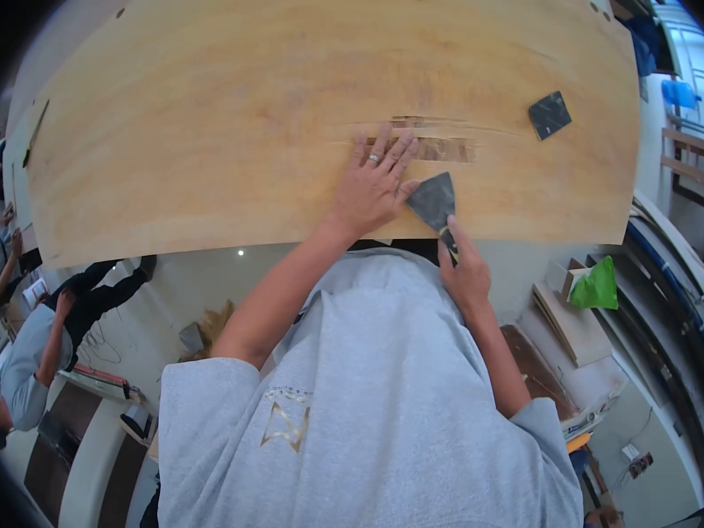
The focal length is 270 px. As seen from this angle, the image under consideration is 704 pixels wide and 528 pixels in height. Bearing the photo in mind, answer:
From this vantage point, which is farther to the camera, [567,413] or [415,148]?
[567,413]

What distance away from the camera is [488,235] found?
48.4cm

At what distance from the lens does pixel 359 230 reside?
0.414 meters

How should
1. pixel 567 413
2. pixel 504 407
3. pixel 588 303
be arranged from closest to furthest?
1. pixel 504 407
2. pixel 567 413
3. pixel 588 303

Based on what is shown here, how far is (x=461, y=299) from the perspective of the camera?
1.416 feet

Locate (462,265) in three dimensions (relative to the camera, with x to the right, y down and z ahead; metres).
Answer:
(0.181, 0.001, 0.417)

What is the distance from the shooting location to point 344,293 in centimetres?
40.1

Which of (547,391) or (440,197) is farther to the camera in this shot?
(547,391)

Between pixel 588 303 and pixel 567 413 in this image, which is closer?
pixel 567 413

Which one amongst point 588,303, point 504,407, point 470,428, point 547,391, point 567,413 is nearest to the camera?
point 470,428

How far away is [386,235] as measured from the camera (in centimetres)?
47.0

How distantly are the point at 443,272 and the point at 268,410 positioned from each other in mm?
355

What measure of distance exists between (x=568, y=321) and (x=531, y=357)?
1.039 ft

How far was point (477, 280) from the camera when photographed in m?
0.416

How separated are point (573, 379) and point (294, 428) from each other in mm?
1522

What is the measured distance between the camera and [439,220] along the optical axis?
1.486 feet

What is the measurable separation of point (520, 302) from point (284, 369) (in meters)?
1.721

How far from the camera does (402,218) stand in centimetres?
45.5

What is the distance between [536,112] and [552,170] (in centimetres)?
12.7

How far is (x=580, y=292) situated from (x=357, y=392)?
157.6 cm

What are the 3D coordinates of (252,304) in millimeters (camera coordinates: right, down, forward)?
(-128, 50, 325)

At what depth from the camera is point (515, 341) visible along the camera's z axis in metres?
1.462

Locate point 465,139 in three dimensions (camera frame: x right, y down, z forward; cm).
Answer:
(19.3, -22.1, 40.5)
